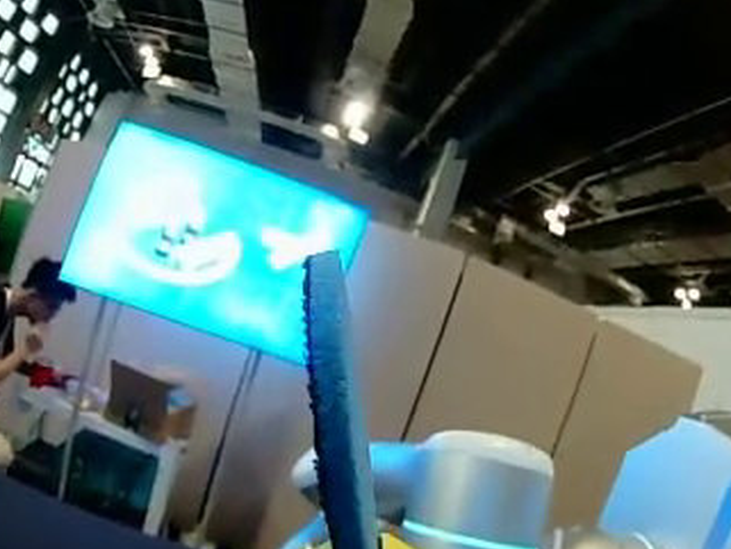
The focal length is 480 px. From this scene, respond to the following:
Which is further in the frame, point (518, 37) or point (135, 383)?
point (518, 37)

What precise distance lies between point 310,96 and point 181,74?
96.35 inches

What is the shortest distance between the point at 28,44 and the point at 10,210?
115.46 inches

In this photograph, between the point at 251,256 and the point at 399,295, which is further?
the point at 399,295

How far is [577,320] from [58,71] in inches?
334.34

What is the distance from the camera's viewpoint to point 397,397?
213.9 cm

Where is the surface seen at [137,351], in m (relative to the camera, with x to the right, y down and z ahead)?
(-1.049, 0.326, 2.022)

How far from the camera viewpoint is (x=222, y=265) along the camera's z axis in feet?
5.631

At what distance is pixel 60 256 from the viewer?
216.4 cm

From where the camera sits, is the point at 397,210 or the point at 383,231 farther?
the point at 397,210

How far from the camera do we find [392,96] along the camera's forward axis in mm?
6459

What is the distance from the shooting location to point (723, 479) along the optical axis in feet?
1.160

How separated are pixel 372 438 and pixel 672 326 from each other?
2.322 meters

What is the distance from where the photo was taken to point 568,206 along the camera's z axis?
22.238 feet

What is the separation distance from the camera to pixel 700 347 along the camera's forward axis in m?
2.556

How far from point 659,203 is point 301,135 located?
222.05 inches

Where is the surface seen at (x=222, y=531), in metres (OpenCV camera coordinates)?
(-0.696, 1.203, 1.982)

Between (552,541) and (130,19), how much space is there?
8.003 m

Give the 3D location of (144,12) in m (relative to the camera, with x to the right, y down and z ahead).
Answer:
(-3.231, -4.069, 5.924)

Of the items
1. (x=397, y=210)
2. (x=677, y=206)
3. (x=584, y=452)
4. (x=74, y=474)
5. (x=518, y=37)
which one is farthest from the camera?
(x=397, y=210)

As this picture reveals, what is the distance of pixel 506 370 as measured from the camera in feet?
7.278

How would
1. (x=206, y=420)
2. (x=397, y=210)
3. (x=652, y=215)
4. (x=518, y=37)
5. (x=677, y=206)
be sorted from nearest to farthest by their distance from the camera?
(x=206, y=420) → (x=518, y=37) → (x=677, y=206) → (x=652, y=215) → (x=397, y=210)

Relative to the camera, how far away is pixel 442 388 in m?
2.177
